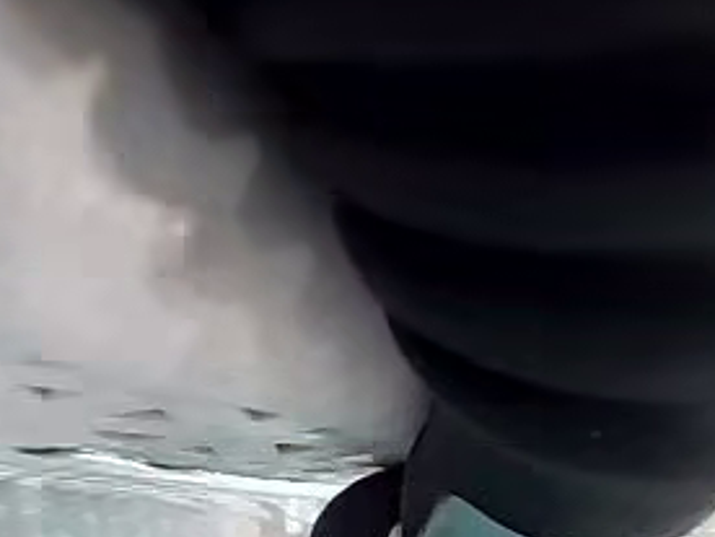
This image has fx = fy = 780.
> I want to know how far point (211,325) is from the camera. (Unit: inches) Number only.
2.7
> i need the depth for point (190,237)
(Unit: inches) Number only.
2.5
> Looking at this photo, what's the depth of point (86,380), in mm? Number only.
70
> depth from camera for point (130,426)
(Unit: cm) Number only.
9.1
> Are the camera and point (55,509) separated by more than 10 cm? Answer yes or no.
Yes
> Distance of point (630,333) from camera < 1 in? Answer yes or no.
No
